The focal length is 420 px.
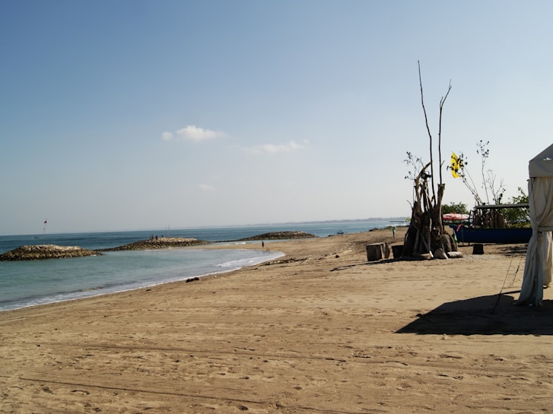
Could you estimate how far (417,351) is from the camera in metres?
5.16

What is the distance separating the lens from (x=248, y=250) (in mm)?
39817

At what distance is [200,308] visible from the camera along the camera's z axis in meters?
9.30

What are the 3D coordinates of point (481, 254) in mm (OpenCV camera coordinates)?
(7586, 1754, 15246)

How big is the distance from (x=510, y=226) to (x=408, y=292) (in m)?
17.9

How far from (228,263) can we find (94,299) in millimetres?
13087

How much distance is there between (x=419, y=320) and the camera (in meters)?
6.56

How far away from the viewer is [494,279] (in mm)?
9747

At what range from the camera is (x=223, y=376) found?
4916 mm

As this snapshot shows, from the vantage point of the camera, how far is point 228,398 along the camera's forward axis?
4.28m

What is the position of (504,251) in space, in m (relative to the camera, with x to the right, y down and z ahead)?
(8.71, 1.72, 15.66)

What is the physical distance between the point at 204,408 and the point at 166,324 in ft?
13.5

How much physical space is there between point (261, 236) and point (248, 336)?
63320 mm

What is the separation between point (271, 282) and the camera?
12489 millimetres

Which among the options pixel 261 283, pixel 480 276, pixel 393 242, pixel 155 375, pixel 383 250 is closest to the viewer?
pixel 155 375

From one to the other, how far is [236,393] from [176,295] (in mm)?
7698

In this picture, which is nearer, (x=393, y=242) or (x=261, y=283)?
(x=261, y=283)

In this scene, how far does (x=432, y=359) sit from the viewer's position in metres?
4.83

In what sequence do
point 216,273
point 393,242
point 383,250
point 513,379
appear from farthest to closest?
point 393,242 → point 216,273 → point 383,250 → point 513,379

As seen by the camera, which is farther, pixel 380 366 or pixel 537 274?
pixel 537 274

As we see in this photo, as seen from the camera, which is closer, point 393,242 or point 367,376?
point 367,376

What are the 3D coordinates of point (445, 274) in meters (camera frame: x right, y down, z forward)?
(4.46, 1.79, 10.91)

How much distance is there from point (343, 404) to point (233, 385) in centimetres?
130
